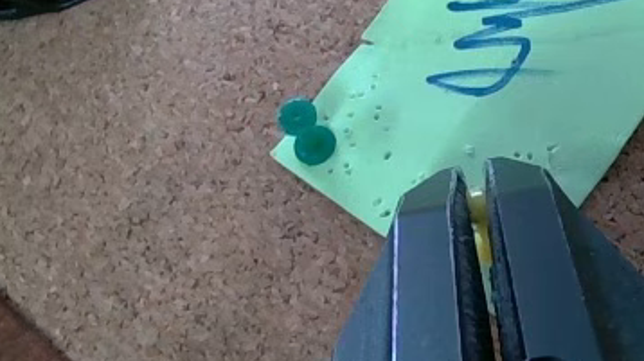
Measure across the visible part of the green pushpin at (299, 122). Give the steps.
Physical span ≈ 1.3 cm
Edge pixels: (285, 102), (324, 158)
Span in the image = sqrt((324 - 285)^2 + (158 - 102)^2) = 68 px
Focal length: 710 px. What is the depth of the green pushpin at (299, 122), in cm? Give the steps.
Depth = focal length * physical span / span in the image = 710 * 1.3 / 68 = 13.6 cm
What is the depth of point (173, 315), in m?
0.125
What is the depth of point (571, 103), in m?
0.128
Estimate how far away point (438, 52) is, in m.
0.139
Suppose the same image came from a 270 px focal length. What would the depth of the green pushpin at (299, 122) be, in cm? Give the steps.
Depth = focal length * physical span / span in the image = 270 * 1.3 / 68 = 5.2 cm
